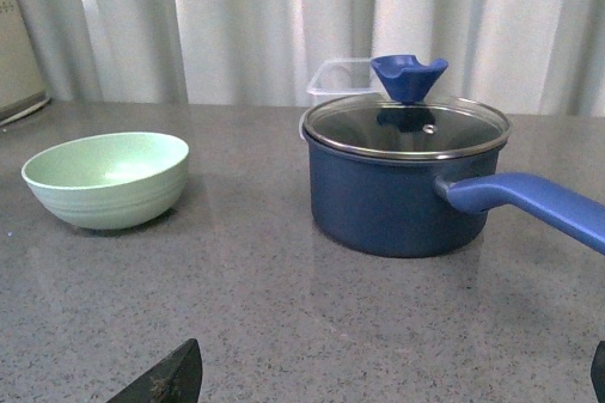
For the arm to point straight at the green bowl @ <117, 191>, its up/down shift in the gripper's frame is 8 cm down.
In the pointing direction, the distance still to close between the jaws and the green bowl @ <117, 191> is 27 cm.
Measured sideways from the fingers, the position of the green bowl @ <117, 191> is 19 cm left.
